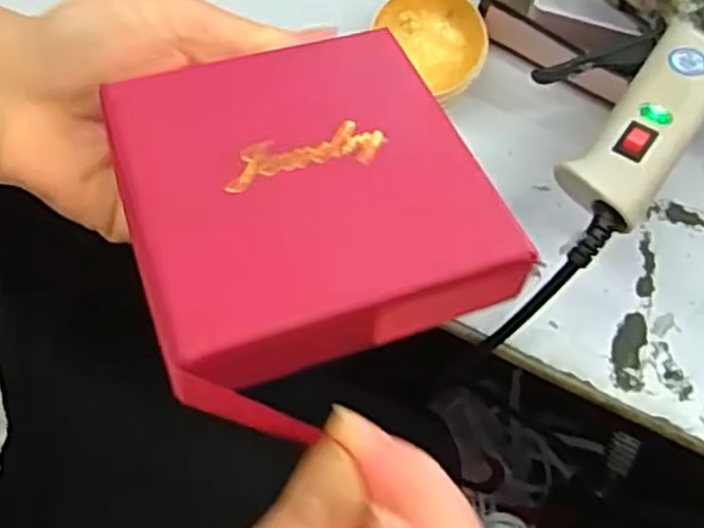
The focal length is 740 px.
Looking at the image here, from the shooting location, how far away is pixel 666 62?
29.3cm

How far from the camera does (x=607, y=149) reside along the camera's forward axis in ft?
0.94

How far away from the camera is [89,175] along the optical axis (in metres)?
0.22

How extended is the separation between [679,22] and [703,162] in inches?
3.02

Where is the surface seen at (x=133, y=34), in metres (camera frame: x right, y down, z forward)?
(-0.064, -0.067, 0.205)

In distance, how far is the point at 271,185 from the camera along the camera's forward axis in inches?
7.31

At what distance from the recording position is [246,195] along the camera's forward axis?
0.18m

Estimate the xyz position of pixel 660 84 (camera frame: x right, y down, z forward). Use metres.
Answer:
(0.119, -0.072, 0.291)

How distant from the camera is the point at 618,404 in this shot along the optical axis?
1.079 ft

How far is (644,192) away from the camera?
0.28 metres

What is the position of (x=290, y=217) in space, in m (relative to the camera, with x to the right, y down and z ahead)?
(-0.016, -0.012, 0.182)

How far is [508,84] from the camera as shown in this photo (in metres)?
0.35

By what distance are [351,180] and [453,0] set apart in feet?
0.58

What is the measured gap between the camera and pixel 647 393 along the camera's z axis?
33.0cm
